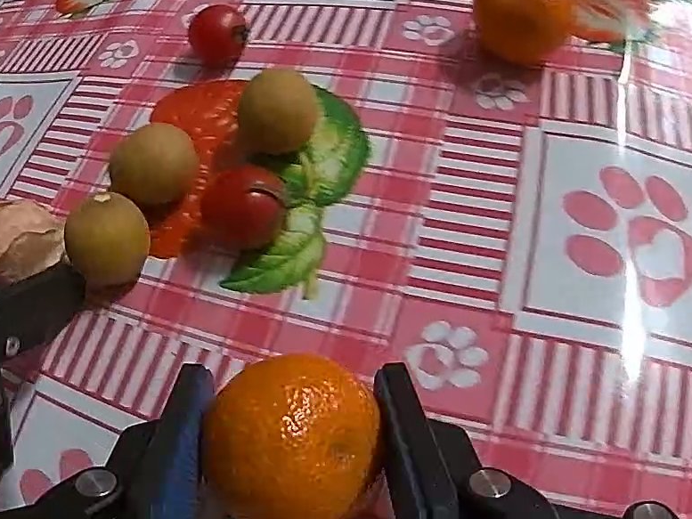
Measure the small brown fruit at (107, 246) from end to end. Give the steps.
Real span ≈ 2.6 cm
Edge pixels: (99, 193), (114, 285)
Apparent span = √((114 − 99)² + (285 − 193)²) = 93 px
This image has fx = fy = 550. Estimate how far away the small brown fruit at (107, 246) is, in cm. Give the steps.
Distance = focal length × real span / apparent span = 550 × 2.6 / 93 = 15.4 cm
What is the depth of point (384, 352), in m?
0.13
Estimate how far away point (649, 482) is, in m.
0.10
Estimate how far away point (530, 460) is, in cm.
11.1
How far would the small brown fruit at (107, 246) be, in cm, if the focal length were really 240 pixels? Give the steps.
Distance = focal length × real span / apparent span = 240 × 2.6 / 93 = 6.7 cm
